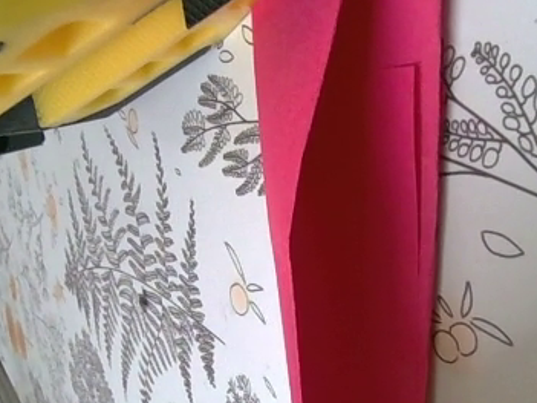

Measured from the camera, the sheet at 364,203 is 9 centimeters away.
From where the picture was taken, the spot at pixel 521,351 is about 7 centimeters away.
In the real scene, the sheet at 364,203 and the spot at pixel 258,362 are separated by 6 centimeters, point to point.
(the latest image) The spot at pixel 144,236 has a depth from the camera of 19 centimeters.
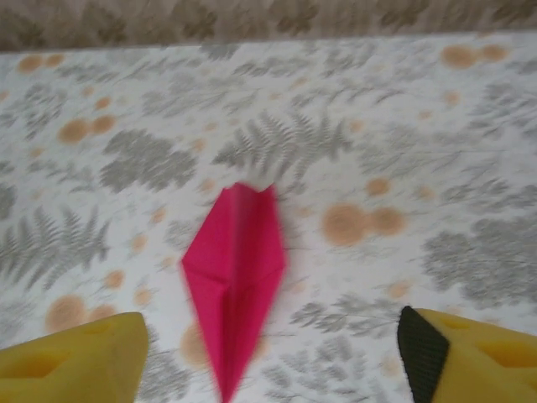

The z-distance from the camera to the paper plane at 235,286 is 29 centimeters.
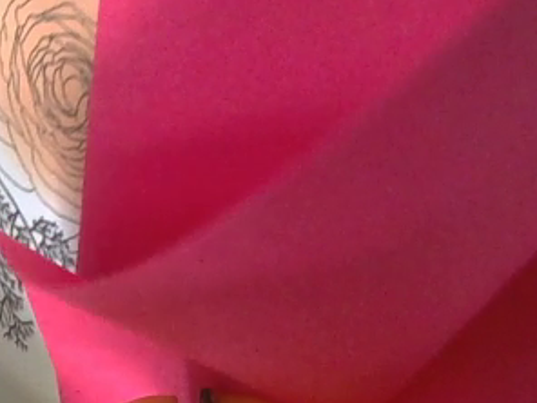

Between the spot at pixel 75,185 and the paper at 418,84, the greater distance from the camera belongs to the spot at pixel 75,185.
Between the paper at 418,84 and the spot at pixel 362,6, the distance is 1 centimeter.
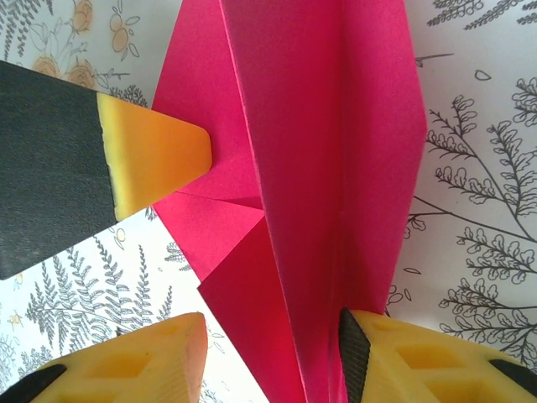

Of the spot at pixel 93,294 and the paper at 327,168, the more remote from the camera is the spot at pixel 93,294.
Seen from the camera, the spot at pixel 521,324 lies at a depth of 9 centimeters.
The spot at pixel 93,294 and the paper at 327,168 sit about 17 centimeters from each other.
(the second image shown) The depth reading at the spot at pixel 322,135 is 38 centimeters.
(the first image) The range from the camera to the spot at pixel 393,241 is 9 centimeters.
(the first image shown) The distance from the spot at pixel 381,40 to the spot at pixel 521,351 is 5 centimeters.
